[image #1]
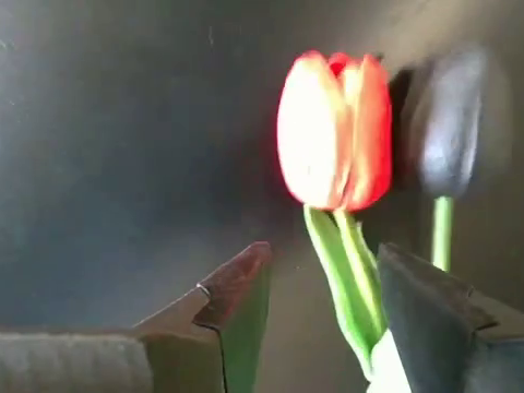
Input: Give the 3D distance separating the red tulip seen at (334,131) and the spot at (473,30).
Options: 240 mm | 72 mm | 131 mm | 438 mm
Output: 72 mm
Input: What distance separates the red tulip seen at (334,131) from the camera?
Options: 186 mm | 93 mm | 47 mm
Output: 93 mm
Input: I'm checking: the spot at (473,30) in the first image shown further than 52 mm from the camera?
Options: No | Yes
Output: Yes
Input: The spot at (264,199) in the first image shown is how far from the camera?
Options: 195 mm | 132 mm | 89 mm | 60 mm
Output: 132 mm
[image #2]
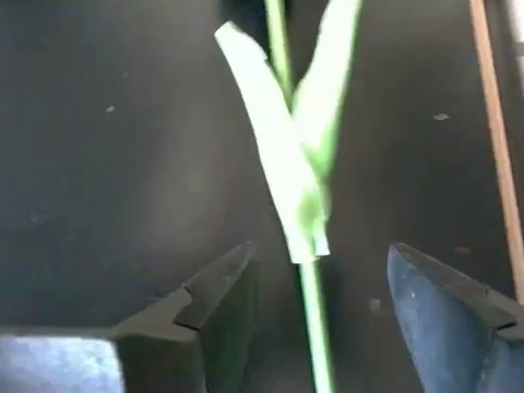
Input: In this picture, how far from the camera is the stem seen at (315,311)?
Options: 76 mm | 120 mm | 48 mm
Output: 120 mm
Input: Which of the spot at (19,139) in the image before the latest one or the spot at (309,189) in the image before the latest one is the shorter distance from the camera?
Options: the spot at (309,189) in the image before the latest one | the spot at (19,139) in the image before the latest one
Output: the spot at (309,189) in the image before the latest one
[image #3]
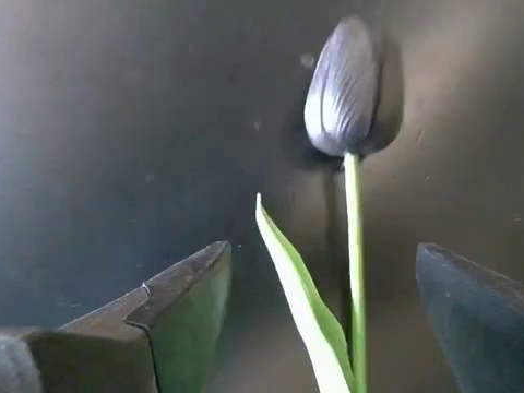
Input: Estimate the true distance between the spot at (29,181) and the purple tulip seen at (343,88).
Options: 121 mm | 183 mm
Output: 121 mm
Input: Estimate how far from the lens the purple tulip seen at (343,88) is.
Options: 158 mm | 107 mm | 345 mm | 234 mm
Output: 107 mm
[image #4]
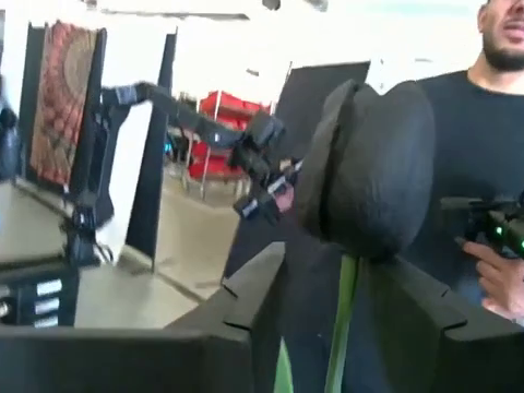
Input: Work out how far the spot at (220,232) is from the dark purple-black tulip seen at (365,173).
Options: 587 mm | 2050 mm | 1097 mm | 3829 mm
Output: 3829 mm
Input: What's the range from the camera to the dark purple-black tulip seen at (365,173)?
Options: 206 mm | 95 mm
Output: 95 mm
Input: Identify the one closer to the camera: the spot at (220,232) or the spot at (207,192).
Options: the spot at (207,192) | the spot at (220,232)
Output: the spot at (220,232)
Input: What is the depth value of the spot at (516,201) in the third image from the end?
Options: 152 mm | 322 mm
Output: 152 mm
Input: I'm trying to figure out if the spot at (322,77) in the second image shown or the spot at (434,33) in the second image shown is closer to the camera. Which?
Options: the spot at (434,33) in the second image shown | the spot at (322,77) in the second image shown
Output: the spot at (322,77) in the second image shown
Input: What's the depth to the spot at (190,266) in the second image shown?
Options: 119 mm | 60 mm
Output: 119 mm
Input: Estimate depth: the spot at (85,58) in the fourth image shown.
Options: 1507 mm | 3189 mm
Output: 3189 mm
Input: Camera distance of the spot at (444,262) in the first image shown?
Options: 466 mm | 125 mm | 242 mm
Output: 125 mm
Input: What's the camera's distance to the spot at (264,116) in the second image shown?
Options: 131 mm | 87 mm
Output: 131 mm
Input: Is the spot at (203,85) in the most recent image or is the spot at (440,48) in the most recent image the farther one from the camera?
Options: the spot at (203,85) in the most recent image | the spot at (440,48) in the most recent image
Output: the spot at (203,85) in the most recent image
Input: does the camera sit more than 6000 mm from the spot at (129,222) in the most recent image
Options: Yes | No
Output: No
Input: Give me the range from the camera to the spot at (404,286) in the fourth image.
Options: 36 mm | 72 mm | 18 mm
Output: 72 mm
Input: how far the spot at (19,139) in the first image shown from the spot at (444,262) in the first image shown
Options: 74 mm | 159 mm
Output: 159 mm
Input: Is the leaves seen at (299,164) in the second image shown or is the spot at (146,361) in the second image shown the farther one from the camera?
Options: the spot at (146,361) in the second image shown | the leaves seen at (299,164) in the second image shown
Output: the leaves seen at (299,164) in the second image shown
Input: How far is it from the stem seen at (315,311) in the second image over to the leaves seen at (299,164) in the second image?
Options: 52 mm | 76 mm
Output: 52 mm
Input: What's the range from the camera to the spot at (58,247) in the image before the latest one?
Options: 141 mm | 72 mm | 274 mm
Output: 141 mm
